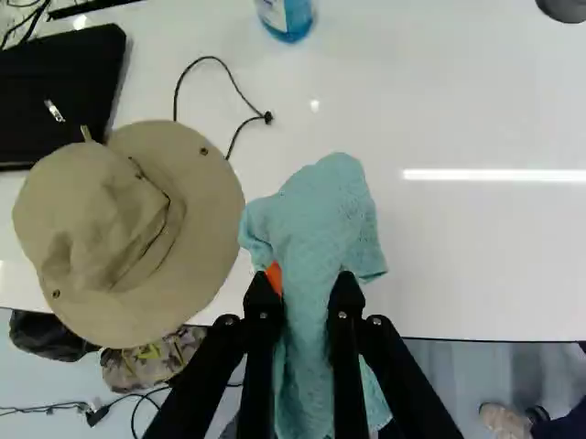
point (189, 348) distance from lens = 35.8 inches.
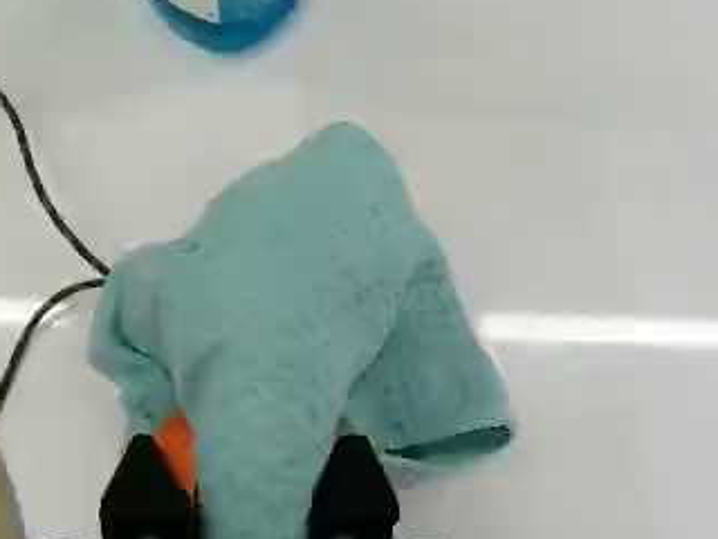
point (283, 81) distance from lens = 11.3 inches.
